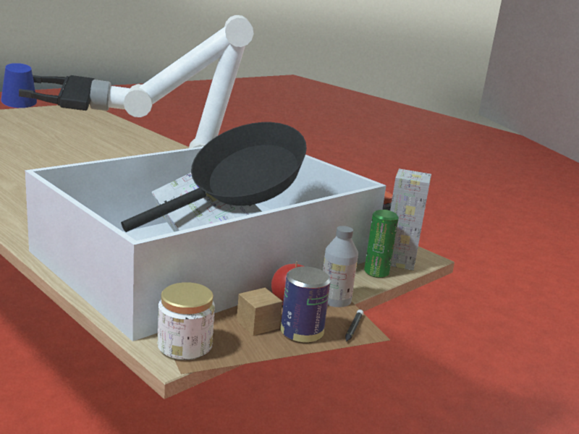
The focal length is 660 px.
In camera coordinates, the can @ column 305, row 304 has a depth of four feet.
Of the marker @ column 354, row 325 and the box @ column 408, row 215, the one nearer the lens is the marker.
Of the spot at column 261, row 364 and the spot at column 318, row 299, the one farther from the camera is the spot at column 261, row 364.
The marker @ column 354, row 325 and the box @ column 408, row 215 are one foot apart.
The camera is separated from the spot at column 198, row 394 by six feet.
The spot at column 284, row 195 is farther from the camera than the spot at column 391, row 246 by one foot.
From where the picture was taken, the spot at column 90, row 195 is about four feet away.
The camera is separated from the spot at column 295, row 258 by four feet.
